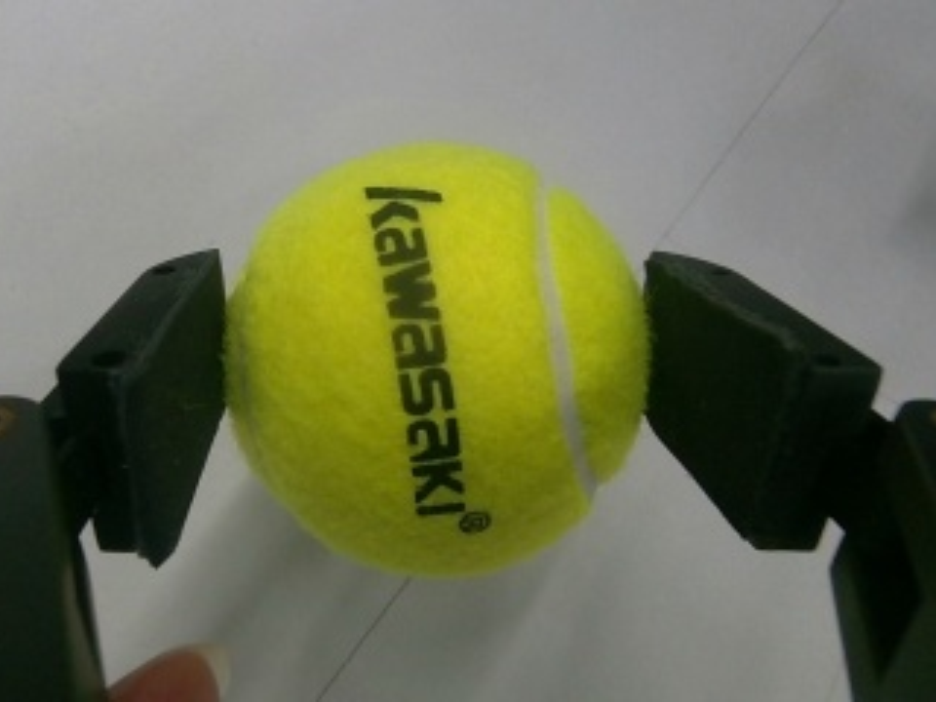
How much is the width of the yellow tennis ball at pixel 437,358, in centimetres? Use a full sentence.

The yellow tennis ball at pixel 437,358 is roughly 5.6 centimetres across.

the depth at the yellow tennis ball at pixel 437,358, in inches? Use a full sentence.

The distance between the lens and the yellow tennis ball at pixel 437,358 is 2.7 inches.

